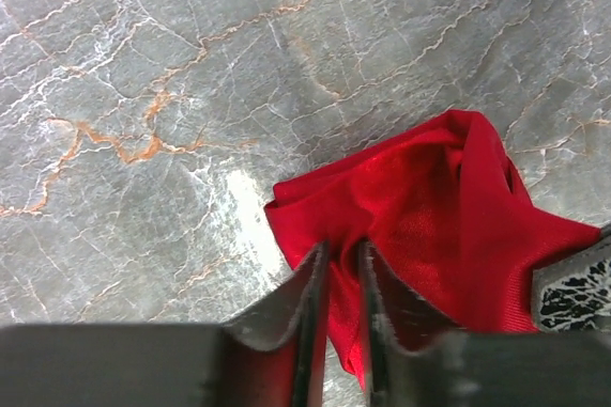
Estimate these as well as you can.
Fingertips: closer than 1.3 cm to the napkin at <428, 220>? No
